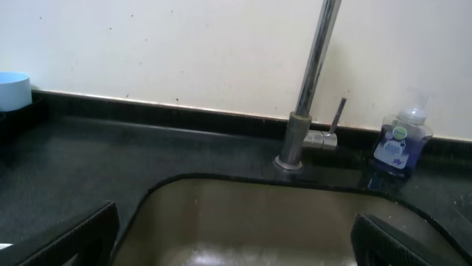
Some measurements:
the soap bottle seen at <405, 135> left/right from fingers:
11 inches to the right
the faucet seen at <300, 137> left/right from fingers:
4 inches to the right
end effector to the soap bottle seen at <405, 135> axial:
12 inches
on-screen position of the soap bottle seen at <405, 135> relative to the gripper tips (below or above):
above
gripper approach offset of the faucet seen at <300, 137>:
11 inches
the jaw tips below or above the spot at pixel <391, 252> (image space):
above
